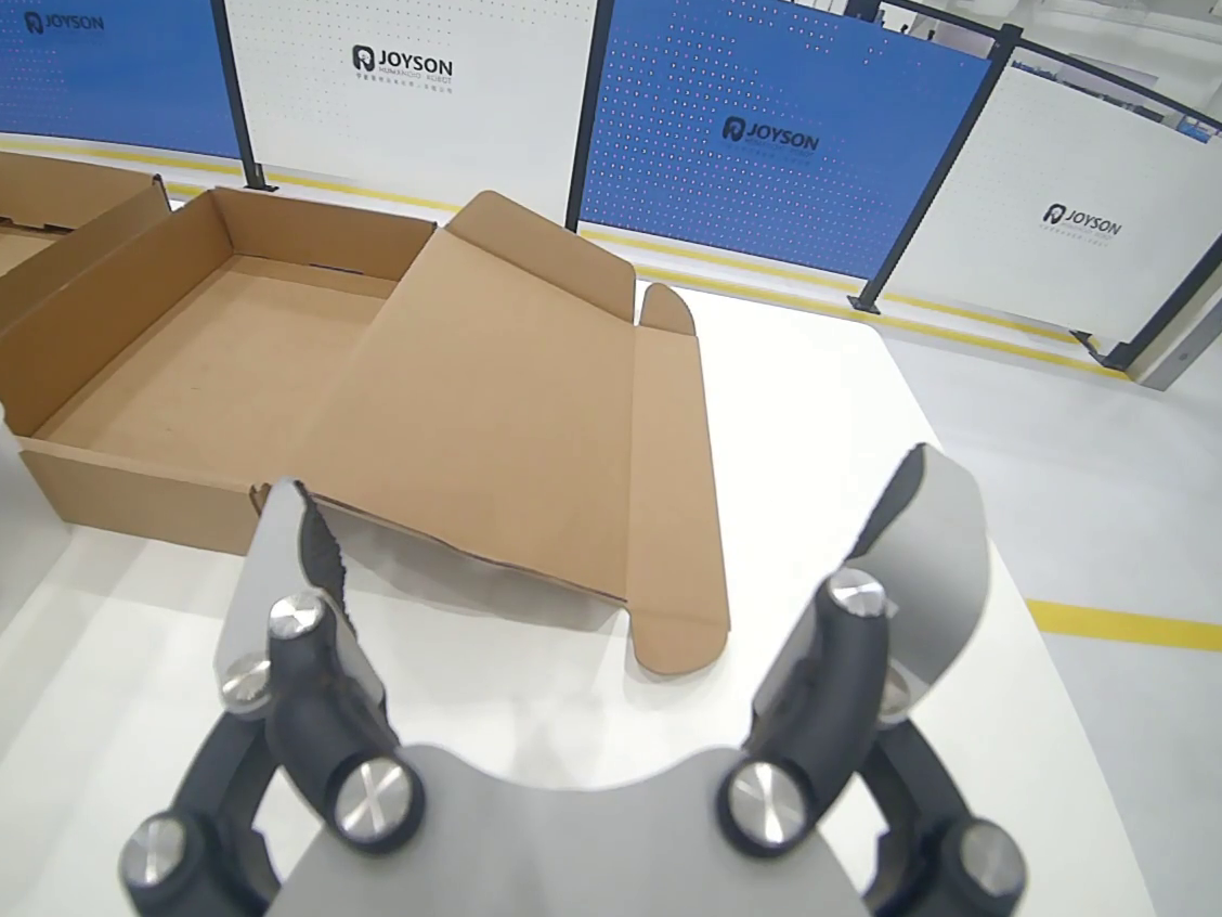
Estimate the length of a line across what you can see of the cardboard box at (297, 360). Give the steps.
Actual size ≈ 48.1 cm
Endpoints: (47, 296), (710, 467)
Size in pixels = √((710 - 47)² + (467 - 296)²) = 685 px
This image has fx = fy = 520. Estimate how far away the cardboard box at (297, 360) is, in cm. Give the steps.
Depth = focal length × actual size / size in pixels = 520 × 48.1 / 685 = 36.5 cm
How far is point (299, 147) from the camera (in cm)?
223.9
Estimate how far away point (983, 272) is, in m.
2.281
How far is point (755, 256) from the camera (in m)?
2.409
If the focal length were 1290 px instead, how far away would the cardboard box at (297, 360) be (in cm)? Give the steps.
Depth = focal length × actual size / size in pixels = 1290 × 48.1 / 685 = 90.6 cm
